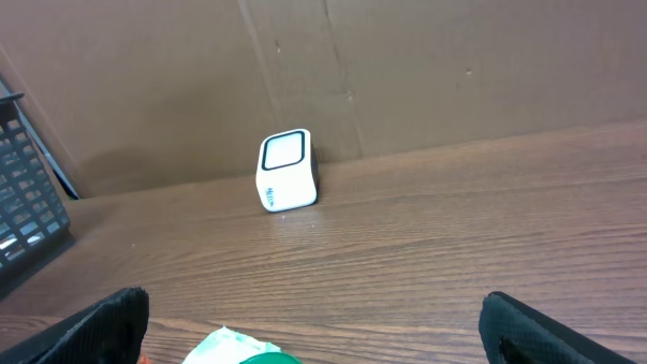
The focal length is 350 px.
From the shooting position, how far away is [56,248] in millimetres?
622

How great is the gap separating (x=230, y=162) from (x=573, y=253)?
61.3 centimetres

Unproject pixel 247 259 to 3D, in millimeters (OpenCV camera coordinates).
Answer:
(-100, 101, 456)

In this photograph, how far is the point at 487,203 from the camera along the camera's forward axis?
42.5cm

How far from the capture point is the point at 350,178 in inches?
23.18

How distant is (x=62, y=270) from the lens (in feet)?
1.886

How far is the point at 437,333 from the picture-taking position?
28.8 centimetres

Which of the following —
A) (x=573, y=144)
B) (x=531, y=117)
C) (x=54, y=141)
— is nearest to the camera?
(x=573, y=144)

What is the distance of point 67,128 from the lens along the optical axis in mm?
834

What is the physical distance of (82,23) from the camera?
679 mm

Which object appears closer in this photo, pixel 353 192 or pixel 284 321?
pixel 284 321

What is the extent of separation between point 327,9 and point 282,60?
0.115 meters

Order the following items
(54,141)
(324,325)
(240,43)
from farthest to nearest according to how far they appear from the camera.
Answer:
(54,141) → (240,43) → (324,325)

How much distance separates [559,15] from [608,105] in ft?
0.501

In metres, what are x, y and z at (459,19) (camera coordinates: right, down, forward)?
(0.197, -0.235, 0.505)

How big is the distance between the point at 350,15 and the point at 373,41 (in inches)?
2.12

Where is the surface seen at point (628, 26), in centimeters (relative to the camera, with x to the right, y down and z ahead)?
(39.9, -20.4, 46.1)

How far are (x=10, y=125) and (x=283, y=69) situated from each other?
46.0 cm

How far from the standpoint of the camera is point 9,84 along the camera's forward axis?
0.817 metres

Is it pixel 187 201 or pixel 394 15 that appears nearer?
pixel 394 15

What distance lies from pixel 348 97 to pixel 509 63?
0.819 feet

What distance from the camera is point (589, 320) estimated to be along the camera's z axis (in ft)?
0.865

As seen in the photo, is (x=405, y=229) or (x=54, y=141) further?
(x=54, y=141)
